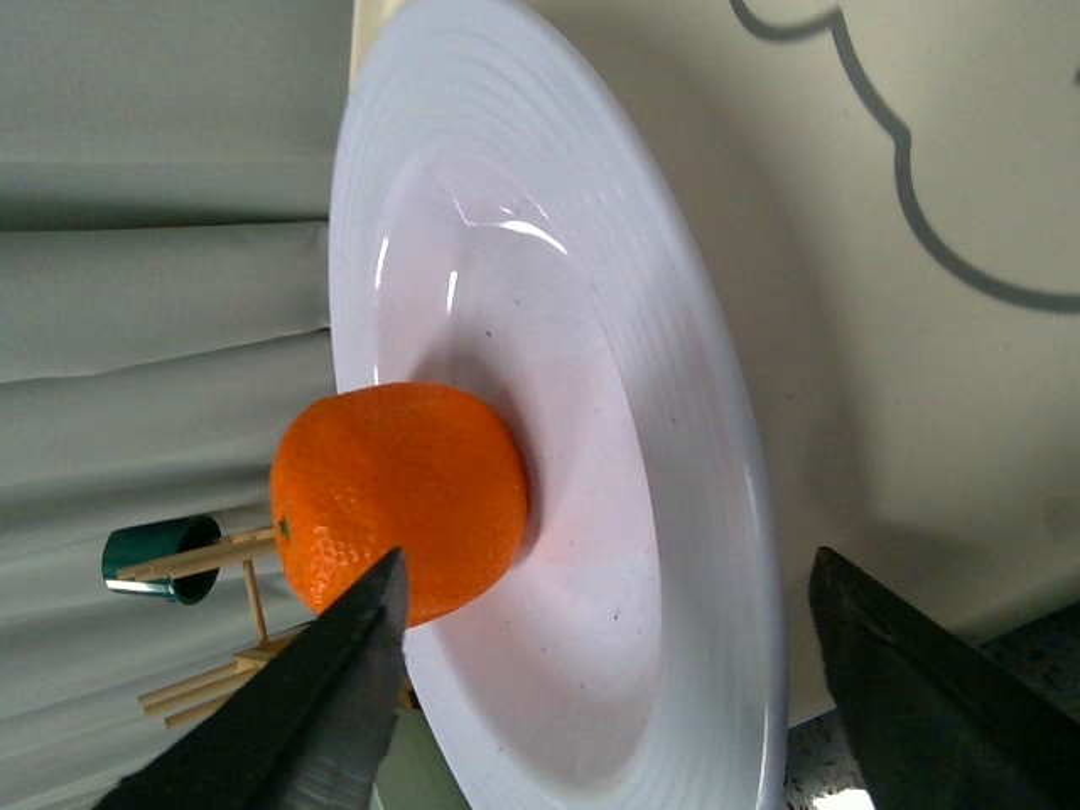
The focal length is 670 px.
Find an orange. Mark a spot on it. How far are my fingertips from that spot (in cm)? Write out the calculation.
Where the fingertips would meet: pixel (594, 564), depth ≈ 10.0 cm
Orange: pixel (410, 464), depth ≈ 17.3 cm
Forward = object depth - fingertip depth = 17.3 - 10.0 = 7.3 cm
Right of the fingertips ≈ -4.1 cm
Down from the fingertips ≈ -0.9 cm
Straight-line distance = sqrt(forward^2 + right^2 + down^2) = sqrt(7.3^2 + (-4.1)^2 + (-0.9)^2) = 8.4 cm
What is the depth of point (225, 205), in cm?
33.4
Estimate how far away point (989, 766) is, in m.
0.066
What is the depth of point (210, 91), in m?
0.271
